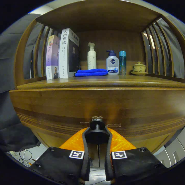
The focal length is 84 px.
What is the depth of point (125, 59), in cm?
35.7
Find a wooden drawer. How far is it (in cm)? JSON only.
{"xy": [102, 107], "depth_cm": 15.2}
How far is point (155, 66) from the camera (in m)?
0.327
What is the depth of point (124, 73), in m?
0.382
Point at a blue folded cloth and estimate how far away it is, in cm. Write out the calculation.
Location: (91, 72)
Endpoints: (74, 73), (108, 71)
Apparent size = sqrt((108 - 74)^2 + (73 - 71)^2) = 34 px
Actual size ≈ 13.5 cm
Depth = focal length * actual size / apparent size = 84 * 13.5 / 34 = 33.4 cm
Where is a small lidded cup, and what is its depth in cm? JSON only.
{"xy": [139, 67], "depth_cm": 35.8}
